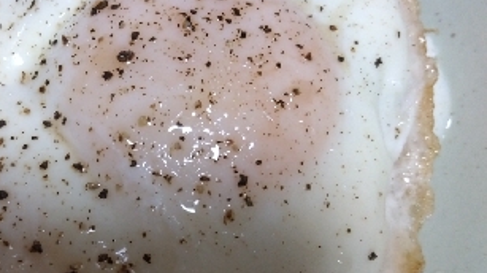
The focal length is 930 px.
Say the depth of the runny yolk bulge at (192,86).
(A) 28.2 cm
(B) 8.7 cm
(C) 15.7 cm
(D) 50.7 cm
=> C
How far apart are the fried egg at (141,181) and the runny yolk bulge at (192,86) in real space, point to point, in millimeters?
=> 18 mm.
